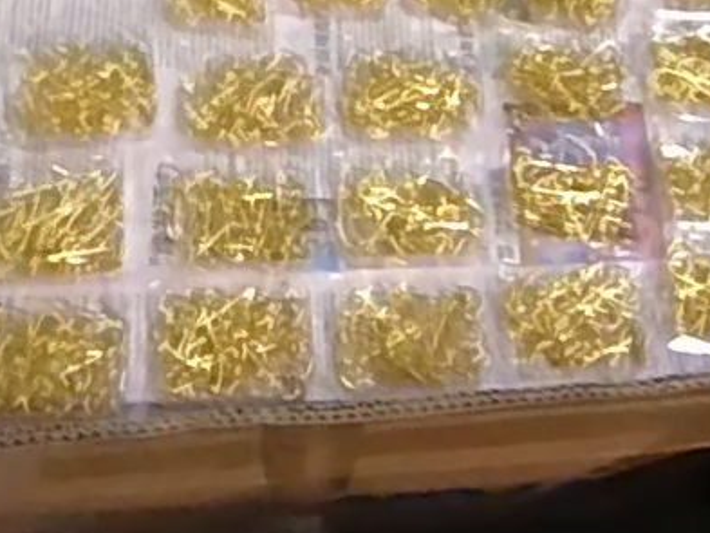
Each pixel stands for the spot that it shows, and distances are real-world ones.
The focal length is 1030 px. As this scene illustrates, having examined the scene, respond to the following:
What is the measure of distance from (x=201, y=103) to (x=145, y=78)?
3.0 cm

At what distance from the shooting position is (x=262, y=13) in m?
0.55

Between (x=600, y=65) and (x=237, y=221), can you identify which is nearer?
(x=237, y=221)

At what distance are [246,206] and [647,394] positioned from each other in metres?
0.21

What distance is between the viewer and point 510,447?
2.017ft

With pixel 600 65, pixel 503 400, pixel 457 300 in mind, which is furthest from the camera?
pixel 600 65

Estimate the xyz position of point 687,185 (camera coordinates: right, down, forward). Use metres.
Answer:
(0.174, -0.043, 0.539)

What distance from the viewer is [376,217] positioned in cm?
51.1

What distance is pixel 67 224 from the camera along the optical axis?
488mm

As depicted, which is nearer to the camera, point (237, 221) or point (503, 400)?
point (503, 400)

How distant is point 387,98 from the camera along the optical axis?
0.54 m

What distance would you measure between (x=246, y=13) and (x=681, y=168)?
24.4cm

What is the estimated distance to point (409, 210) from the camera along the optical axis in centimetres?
50.9

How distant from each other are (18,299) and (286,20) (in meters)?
0.21

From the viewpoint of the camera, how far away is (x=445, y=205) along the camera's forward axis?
515 mm

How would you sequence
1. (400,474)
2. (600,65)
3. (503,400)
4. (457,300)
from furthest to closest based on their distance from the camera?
(400,474) → (600,65) → (457,300) → (503,400)

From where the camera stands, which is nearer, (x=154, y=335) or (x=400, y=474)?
(x=154, y=335)

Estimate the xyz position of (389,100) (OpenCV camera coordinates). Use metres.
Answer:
(0.018, -0.087, 0.543)

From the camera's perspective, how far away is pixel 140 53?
53.0 cm

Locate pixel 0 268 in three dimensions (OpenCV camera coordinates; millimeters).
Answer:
(-164, 1, 481)

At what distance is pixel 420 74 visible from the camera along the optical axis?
21.45 inches

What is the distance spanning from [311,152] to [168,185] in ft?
0.24
